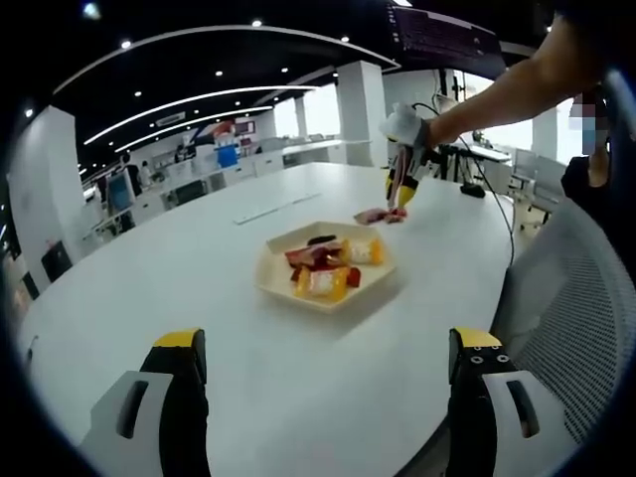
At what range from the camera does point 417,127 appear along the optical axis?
1.045 feet

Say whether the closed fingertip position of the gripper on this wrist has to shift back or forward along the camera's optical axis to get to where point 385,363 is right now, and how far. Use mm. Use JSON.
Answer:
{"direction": "forward", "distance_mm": 53}

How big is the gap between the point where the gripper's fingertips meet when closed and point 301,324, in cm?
12.4

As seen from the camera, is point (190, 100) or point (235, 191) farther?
point (190, 100)

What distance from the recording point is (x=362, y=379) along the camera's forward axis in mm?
166

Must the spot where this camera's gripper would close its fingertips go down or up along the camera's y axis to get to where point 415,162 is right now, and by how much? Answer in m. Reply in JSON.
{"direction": "up", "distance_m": 0.204}

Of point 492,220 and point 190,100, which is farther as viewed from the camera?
point 190,100

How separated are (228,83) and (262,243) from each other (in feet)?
17.966

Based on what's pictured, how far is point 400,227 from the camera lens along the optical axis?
0.426 metres

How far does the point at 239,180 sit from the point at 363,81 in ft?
10.287

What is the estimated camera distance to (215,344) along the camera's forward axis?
0.688 ft

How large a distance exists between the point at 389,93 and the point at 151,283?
5.342 m

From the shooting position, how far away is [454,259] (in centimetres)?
30.4

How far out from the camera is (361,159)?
155.29 inches

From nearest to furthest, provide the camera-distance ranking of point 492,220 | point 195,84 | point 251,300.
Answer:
point 251,300
point 492,220
point 195,84

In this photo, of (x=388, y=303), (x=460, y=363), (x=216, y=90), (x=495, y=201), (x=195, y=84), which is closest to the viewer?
(x=460, y=363)

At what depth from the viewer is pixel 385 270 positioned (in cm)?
30.0

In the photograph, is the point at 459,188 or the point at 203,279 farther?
the point at 459,188

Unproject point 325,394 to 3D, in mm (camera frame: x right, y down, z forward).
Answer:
(0, 139, 156)

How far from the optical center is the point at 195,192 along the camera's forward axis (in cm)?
261.8

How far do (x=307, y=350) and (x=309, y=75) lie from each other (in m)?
5.779

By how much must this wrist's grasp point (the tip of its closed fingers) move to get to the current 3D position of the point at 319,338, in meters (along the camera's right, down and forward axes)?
(-0.004, 0.056, 0.091)

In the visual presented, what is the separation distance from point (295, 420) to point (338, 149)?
377.3 cm

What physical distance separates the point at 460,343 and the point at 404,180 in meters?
0.360

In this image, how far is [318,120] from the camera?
507.1cm

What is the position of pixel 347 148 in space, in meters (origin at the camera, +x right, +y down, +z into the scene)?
(0.426, -1.835, 3.845)

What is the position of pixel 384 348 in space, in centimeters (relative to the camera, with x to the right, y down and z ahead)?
(6.1, 11.1, 19.4)
